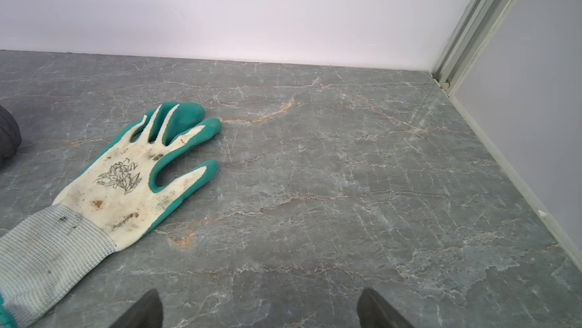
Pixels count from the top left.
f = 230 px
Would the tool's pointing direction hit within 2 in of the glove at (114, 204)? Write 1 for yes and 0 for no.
0
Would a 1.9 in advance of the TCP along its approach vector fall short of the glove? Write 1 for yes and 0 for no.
1
